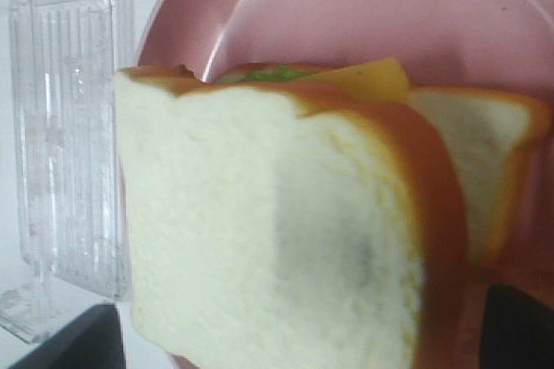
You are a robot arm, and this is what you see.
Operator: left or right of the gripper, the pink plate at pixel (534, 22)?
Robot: Right.
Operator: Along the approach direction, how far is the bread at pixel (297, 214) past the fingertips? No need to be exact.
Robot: 36 mm.
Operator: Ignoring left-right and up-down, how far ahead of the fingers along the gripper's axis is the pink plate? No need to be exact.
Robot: 53 mm.
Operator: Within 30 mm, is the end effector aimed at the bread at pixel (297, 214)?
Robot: Yes.
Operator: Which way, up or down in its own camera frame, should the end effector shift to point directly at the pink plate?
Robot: Up.
